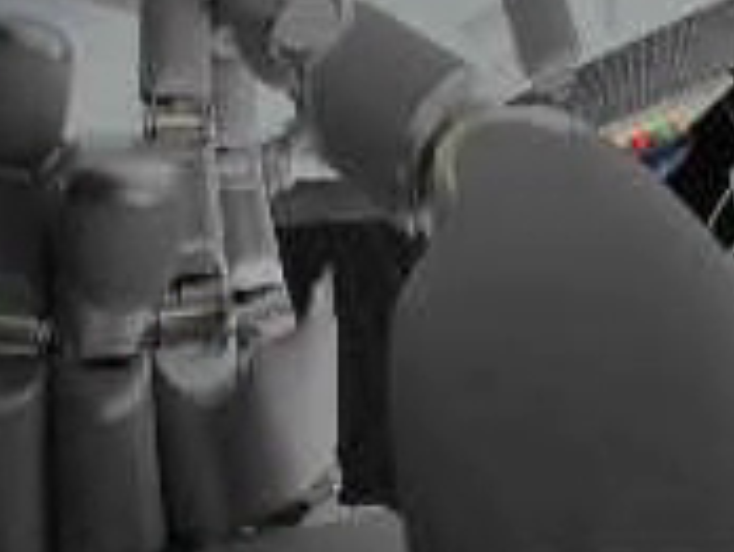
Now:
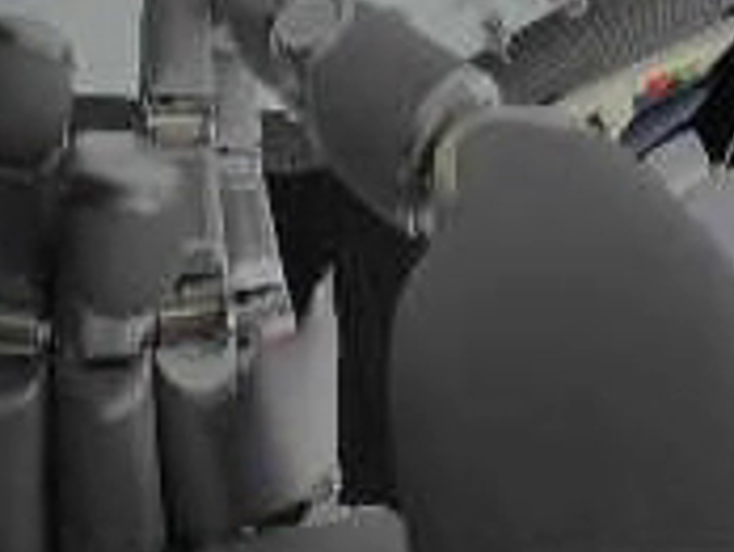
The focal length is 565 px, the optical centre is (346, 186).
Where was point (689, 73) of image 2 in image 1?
[670, 130]
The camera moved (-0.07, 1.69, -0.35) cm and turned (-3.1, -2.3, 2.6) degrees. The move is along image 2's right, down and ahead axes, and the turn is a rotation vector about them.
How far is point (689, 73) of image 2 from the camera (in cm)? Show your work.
In image 1: (670, 130)
Lens distortion: too large to triangulate
Depth ≈ 149.4 cm
